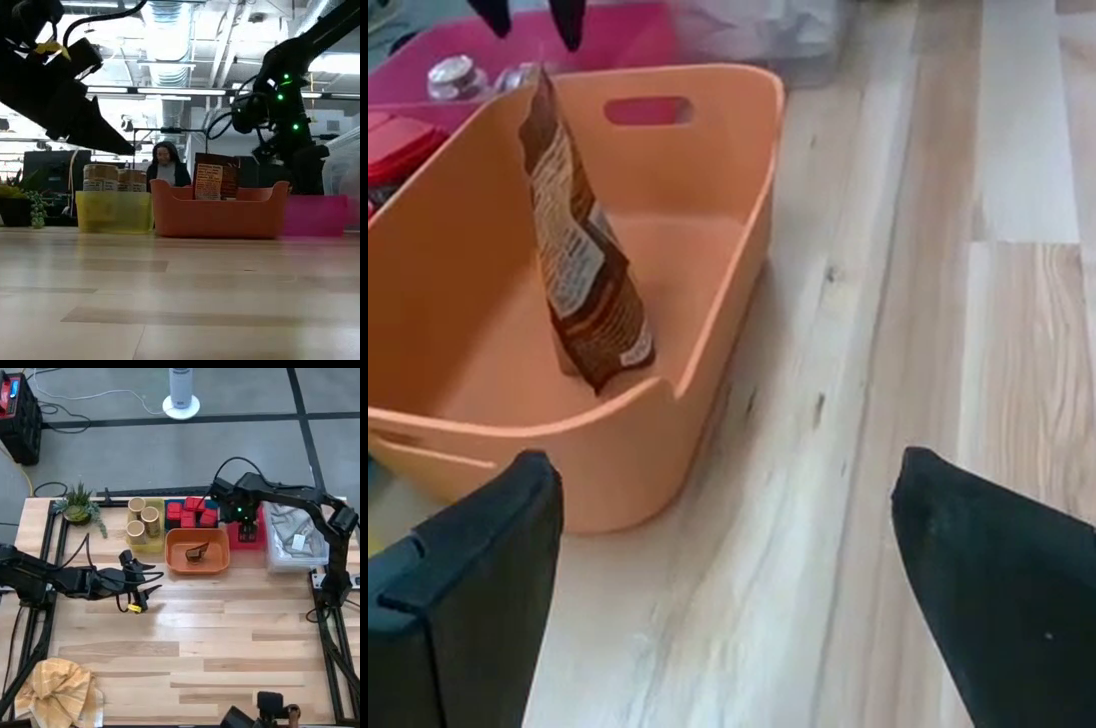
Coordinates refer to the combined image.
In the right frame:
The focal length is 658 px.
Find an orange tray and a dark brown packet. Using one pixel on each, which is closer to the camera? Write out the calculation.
Orange tray: pixel (700, 140), depth ≈ 31.2 cm
Dark brown packet: pixel (579, 241), depth ≈ 25.0 cm
Depths: 25.0 < 31.2
Closer to the camera: dark brown packet
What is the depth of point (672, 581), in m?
0.23
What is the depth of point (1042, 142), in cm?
36.0
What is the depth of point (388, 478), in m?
0.29
